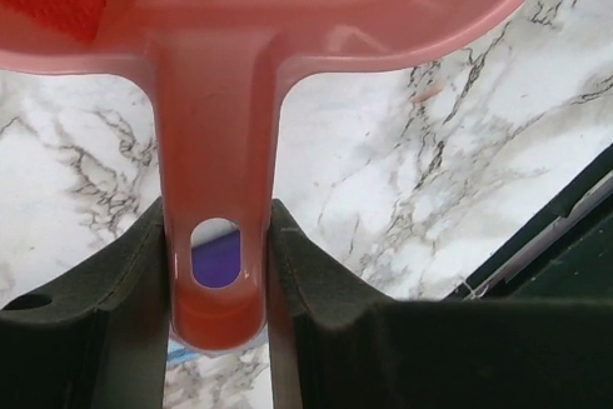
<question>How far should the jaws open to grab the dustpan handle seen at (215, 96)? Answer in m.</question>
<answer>0.024 meters</answer>
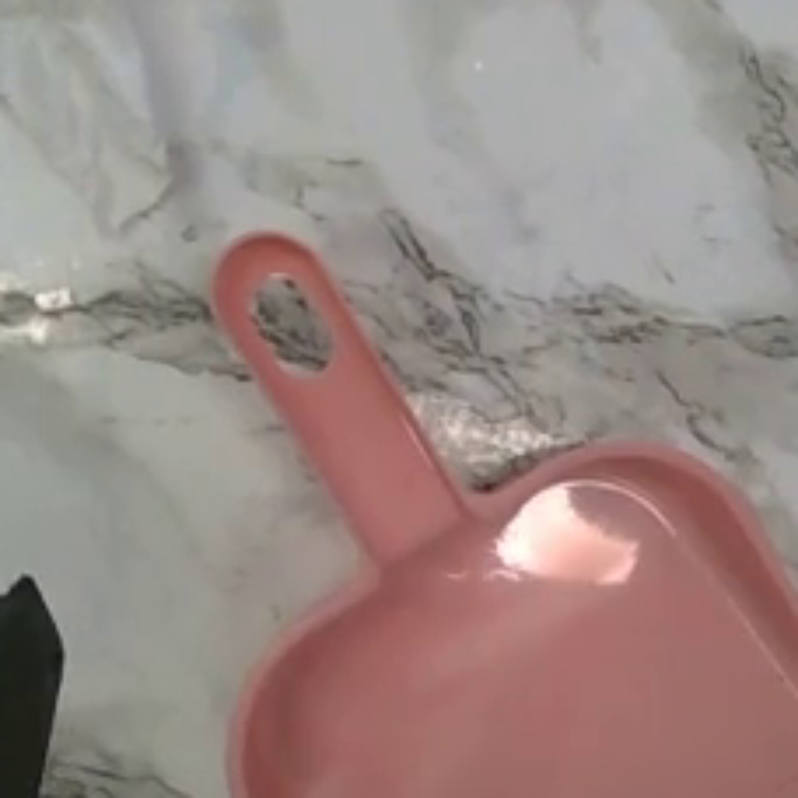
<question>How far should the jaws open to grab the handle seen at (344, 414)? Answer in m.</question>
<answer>0.025 meters</answer>
